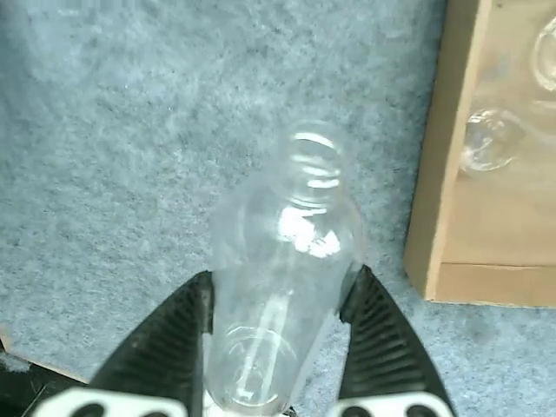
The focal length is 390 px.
Of the pair the point at (526,254) and the point at (186,376), the one farther out is the point at (526,254).
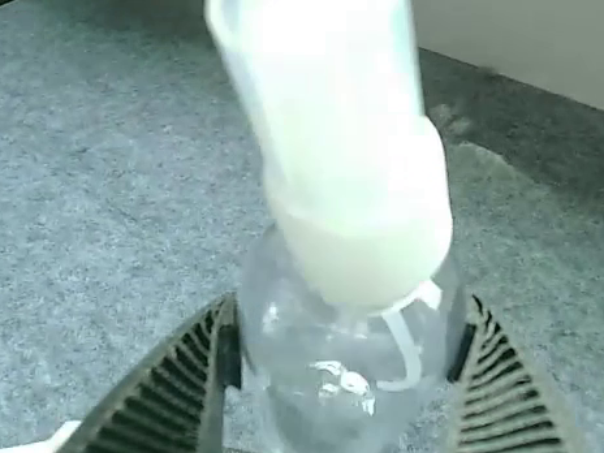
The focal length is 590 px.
Of the pair the point at (86,314) and the point at (311,383), the one farther out is the point at (86,314).
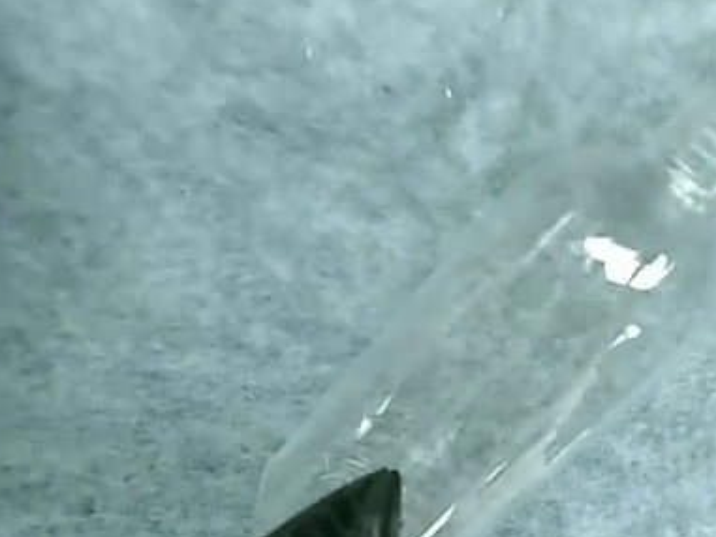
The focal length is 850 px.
Of the pair the point at (250,254) and the point at (564,4), the one farther out is the point at (250,254).
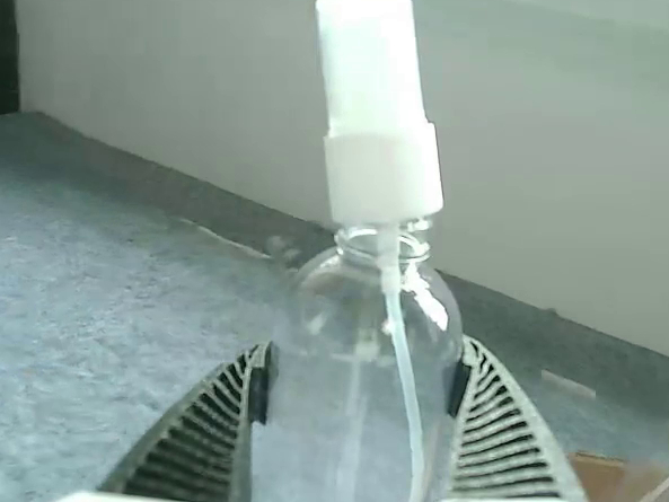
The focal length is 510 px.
Of the pair the point at (199,364) and the point at (122,238), the one farther out is the point at (122,238).
